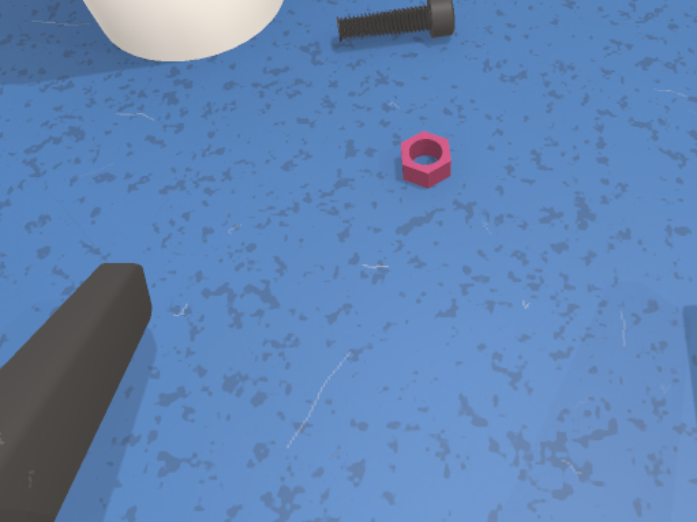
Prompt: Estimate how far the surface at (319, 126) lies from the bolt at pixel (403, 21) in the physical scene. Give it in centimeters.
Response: 3.2 cm

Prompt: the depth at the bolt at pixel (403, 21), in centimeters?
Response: 14.7 cm

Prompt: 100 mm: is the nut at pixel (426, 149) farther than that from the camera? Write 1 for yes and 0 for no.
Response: 1

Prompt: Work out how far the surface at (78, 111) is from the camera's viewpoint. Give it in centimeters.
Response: 15.1 cm

